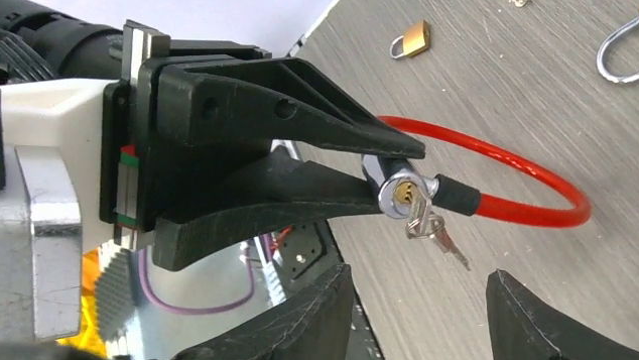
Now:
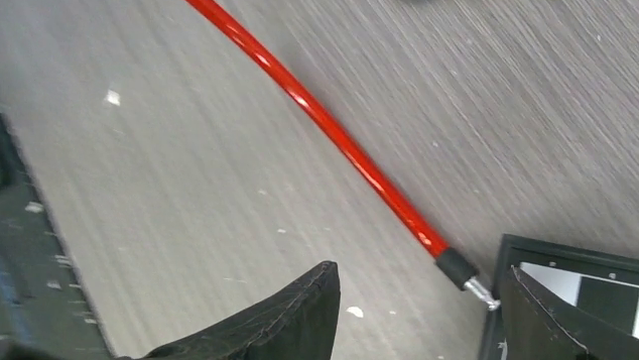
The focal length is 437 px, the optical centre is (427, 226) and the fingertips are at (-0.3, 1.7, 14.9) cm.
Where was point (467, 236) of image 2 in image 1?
out of view
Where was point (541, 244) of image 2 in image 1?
out of view
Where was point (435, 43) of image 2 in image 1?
out of view
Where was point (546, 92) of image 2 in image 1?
out of view
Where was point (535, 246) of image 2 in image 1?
out of view
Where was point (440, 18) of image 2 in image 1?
out of view
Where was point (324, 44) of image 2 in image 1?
[550, 131]
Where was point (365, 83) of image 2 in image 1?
[590, 158]
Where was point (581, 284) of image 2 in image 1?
out of view
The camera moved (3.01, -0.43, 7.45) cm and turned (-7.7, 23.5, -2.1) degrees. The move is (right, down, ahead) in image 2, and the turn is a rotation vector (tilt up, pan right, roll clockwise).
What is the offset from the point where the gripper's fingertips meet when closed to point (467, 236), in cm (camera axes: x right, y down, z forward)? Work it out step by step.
In image 1: out of view, so can't triangulate
Depth ≈ 30.1 cm
Right of the camera = (x − centre x) × depth / focal length = (467 − 427) × 30.1 / 437 = 2.8 cm
Down from the camera = (y − centre y) × depth / focal length = (236 − 226) × 30.1 / 437 = 0.7 cm
Offset = (right, down, depth) − fingertips = (2.8, 0.7, 30.1) − (-0.3, 1.7, 14.9) = (3.1, -1.0, 15.2) cm
Between the fingers? no
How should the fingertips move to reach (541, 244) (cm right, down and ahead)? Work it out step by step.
In image 1: out of view, so can't triangulate
Depth ≈ 27.2 cm
Right of the camera = (x − centre x) × depth / focal length = (541 − 427) × 27.2 / 437 = 7.1 cm
Down from the camera = (y − centre y) × depth / focal length = (244 − 226) × 27.2 / 437 = 1.1 cm
Offset = (right, down, depth) − fingertips = (7.1, 1.1, 27.2) − (-0.3, 1.7, 14.9) = (7.4, -0.6, 12.3) cm
Between the fingers? no
